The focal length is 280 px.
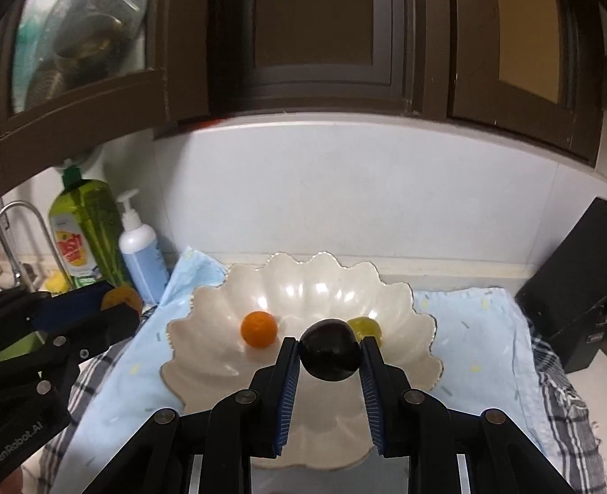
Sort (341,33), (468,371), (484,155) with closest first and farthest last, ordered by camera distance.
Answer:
(468,371) < (484,155) < (341,33)

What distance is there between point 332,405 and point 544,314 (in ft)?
1.080

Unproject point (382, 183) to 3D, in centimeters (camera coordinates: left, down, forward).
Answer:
(-9.8, -8.1, 33.2)

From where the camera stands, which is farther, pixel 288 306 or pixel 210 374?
pixel 288 306

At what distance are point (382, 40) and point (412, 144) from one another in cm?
22.5

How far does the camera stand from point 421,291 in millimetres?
387

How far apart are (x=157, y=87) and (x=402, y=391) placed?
1.180 ft

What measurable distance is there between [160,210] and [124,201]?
0.222 ft

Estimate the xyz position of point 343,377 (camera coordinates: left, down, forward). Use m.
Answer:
(-0.016, 0.056, 0.109)

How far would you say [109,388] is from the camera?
252 millimetres

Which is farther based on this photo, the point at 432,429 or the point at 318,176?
the point at 318,176

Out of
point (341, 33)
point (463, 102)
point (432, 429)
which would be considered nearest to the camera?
point (432, 429)

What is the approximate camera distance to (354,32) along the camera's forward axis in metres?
0.353

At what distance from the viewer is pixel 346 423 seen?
221 mm

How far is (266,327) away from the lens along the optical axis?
12.18 inches

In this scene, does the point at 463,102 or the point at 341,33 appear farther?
the point at 341,33

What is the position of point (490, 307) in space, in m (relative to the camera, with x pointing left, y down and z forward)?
(-0.265, 0.082, 0.321)

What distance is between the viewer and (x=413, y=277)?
37.8 cm

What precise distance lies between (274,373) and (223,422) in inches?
1.18

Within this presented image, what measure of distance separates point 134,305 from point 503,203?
0.430 metres

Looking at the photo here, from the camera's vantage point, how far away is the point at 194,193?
366 millimetres

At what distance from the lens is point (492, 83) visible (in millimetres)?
284

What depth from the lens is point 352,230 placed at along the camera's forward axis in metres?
0.372
